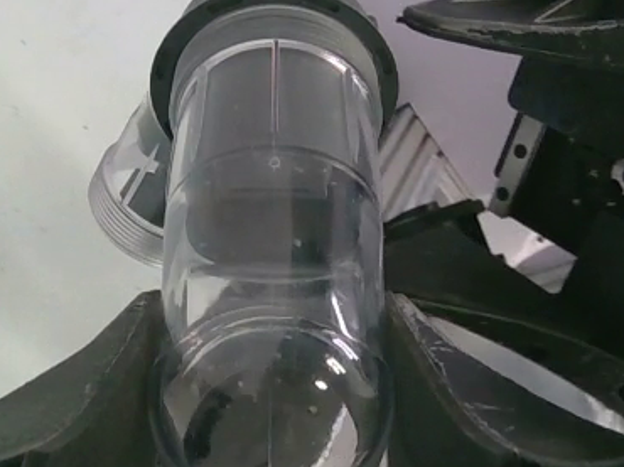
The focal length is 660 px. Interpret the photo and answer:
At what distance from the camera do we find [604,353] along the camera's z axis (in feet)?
0.74

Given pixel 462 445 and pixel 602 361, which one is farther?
pixel 602 361

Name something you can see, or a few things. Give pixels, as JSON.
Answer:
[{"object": "clear tube", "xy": [270, 186]}]

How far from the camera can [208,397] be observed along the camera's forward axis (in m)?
0.11

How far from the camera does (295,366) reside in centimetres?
11.3

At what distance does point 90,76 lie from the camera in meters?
0.49

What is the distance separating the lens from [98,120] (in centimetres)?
48.3

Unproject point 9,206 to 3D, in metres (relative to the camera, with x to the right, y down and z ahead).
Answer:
(-0.192, -0.017, 0.409)

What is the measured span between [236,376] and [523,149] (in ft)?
0.61

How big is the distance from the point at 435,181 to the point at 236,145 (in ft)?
2.34

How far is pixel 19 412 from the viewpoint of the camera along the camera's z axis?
0.08 meters

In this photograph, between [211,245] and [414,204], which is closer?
[211,245]

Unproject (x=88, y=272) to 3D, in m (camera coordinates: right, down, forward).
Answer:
(-0.150, 0.026, 0.435)

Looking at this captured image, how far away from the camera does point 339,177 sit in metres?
0.14

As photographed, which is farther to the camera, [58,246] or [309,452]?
[58,246]

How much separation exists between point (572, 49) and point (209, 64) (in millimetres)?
100

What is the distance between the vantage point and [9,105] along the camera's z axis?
432 mm

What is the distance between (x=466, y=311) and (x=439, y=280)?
14 millimetres
